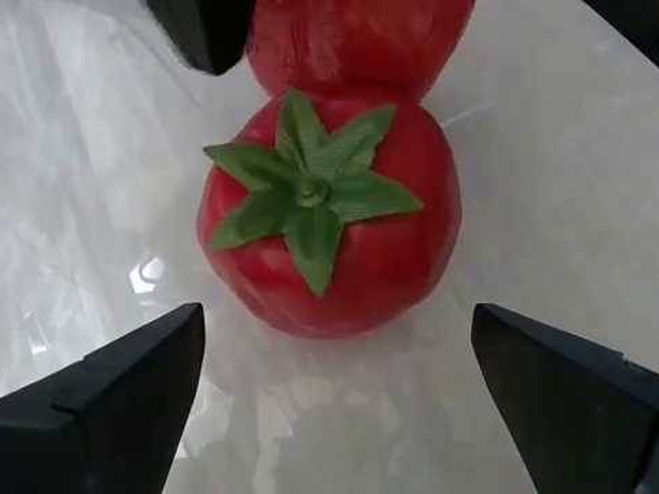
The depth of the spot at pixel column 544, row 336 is 8.8 cm.
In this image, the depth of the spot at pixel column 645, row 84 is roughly 18.4 cm.
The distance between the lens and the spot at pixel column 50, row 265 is 15.1 cm.
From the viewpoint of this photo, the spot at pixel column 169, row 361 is 8.1 cm away.
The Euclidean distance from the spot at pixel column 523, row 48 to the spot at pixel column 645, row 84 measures 4.9 cm.
